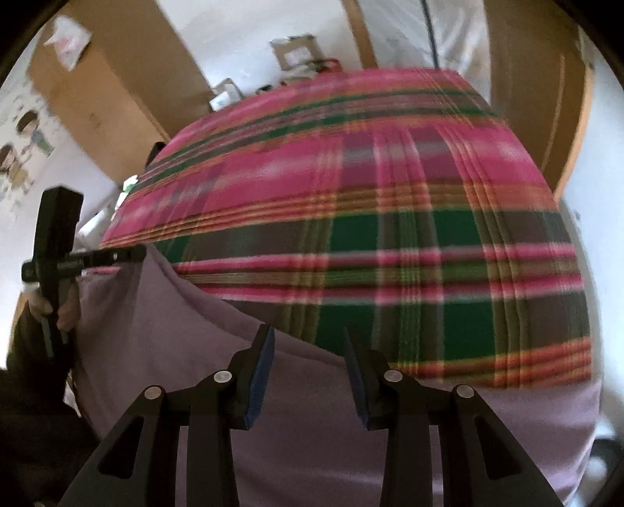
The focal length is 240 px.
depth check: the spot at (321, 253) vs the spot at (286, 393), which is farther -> the spot at (321, 253)
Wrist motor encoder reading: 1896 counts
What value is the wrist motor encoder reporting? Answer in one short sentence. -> The wrist motor encoder reads 1896 counts.
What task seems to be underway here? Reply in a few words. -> Spreading or folding cloth
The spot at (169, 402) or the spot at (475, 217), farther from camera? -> the spot at (475, 217)
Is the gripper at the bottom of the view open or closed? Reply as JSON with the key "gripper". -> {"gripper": "open"}
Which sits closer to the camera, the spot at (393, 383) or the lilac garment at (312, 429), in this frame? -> the spot at (393, 383)
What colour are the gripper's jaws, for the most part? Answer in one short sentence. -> The gripper's jaws are mostly black.
